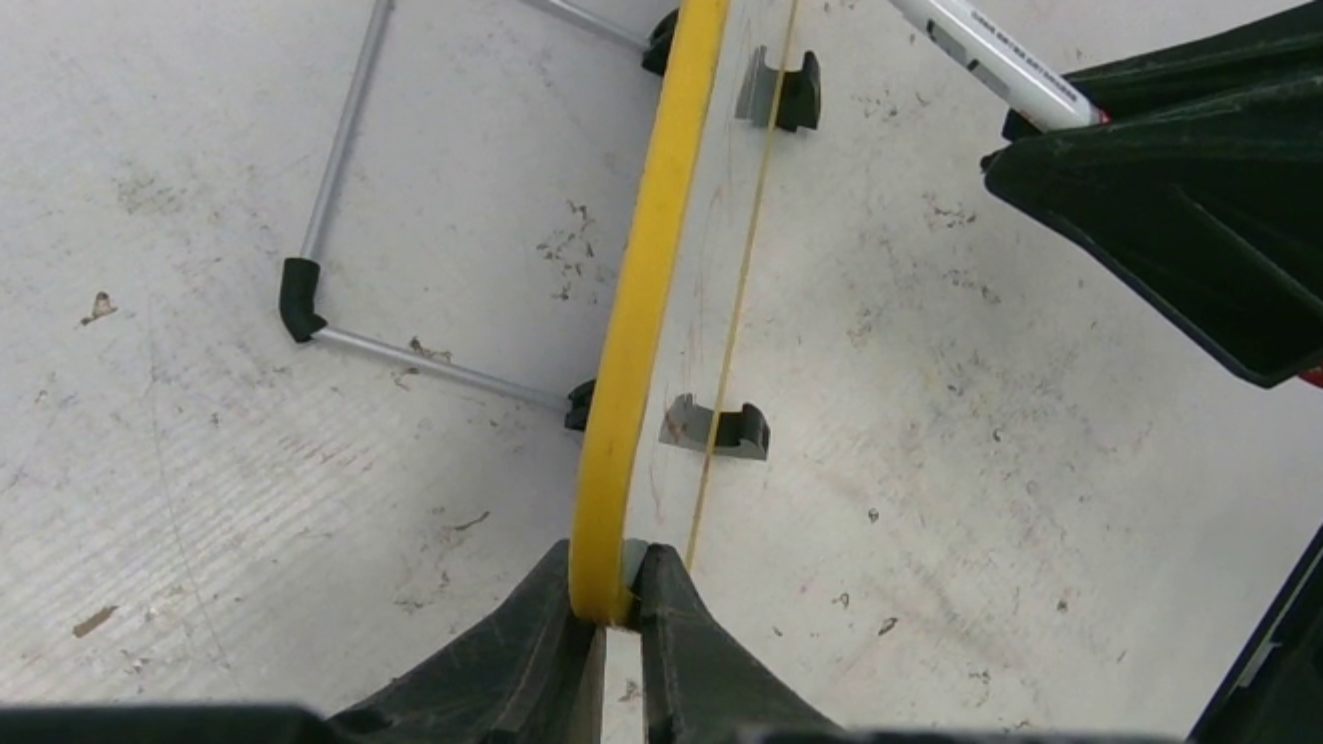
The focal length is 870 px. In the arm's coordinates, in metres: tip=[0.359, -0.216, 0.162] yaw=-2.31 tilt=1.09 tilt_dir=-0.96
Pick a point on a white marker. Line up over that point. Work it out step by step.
White marker: pixel (973, 41)
Going straight down, the gripper lands at: (460, 577)
Error right in the image ≈ 0.073 m
Error up in the image ≈ 0.111 m
Image right, in the arm's axes = (cos(yaw), sin(yaw)) = (cos(-2.31), sin(-2.31)) = (-0.674, -0.739)
Image up, in the arm's axes = (-sin(yaw), cos(yaw)) = (0.739, -0.674)
Move = error right × image right + error up × image up = 0.073 × (-0.674, -0.739) + 0.111 × (0.739, -0.674) = (0.033, -0.129) m
New position = tip + move = (0.359, -0.216) + (0.033, -0.129) = (0.392, -0.345) m
Length of the move = √(0.033² + (-0.129)²) = 0.133 m
Lined up to begin with (within 0.02 m)? 0.133 ≥ 0.02, so no
